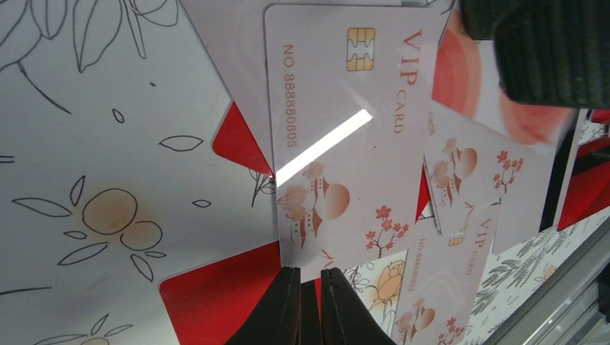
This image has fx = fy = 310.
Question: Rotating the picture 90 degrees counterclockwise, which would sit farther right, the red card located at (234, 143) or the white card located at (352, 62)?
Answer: the red card

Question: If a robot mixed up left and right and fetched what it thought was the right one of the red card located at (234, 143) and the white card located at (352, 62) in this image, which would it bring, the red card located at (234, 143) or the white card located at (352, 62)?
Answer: the red card

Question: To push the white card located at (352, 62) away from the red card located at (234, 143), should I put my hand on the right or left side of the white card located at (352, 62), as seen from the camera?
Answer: left

